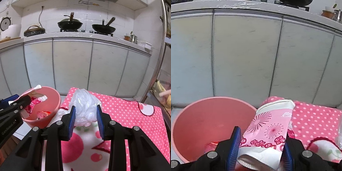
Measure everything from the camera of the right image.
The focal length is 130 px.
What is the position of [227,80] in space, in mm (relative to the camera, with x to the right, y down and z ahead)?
(-187, -35, 868)

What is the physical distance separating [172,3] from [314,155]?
904mm

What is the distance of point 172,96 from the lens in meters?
0.866

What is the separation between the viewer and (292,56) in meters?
0.832

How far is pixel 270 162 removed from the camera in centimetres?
8.3

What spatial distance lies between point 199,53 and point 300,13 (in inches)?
25.43

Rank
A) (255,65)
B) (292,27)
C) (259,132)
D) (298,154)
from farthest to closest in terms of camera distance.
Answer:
(255,65)
(292,27)
(259,132)
(298,154)

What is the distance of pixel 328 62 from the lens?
2.897ft

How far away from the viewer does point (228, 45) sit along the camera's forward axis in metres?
0.748

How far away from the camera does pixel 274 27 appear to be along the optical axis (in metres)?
0.723

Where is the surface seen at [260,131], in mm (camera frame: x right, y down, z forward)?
(3, 40, 111)

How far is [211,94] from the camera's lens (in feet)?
2.964

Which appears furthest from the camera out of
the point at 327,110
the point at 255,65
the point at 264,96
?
the point at 264,96

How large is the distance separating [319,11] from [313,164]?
1.544 m

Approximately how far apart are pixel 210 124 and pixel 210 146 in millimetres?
74

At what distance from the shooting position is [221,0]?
0.597 m

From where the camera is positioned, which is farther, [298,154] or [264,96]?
[264,96]

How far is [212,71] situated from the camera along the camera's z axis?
2.695 feet

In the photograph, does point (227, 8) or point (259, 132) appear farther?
point (227, 8)

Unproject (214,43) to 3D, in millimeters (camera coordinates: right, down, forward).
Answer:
(-243, -247, 730)

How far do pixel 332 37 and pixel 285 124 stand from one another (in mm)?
917

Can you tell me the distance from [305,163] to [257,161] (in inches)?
1.43

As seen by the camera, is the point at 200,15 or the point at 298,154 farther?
the point at 200,15
